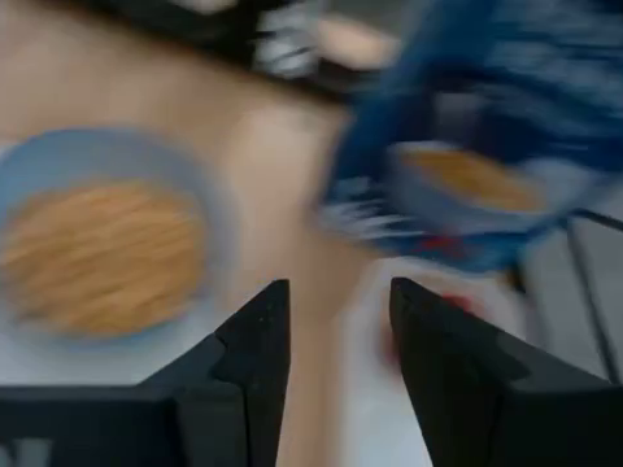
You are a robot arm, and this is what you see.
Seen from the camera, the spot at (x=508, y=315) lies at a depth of 368 mm.
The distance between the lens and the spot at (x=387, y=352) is 380 mm.
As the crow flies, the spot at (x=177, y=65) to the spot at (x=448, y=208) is 332 mm.
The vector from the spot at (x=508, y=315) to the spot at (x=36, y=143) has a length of 396 mm.
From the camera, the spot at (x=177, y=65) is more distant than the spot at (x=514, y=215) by 105 mm.
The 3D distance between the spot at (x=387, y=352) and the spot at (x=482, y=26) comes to 265 mm.
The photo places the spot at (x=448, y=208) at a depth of 370 mm.
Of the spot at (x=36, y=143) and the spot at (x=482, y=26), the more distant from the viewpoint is the spot at (x=36, y=143).
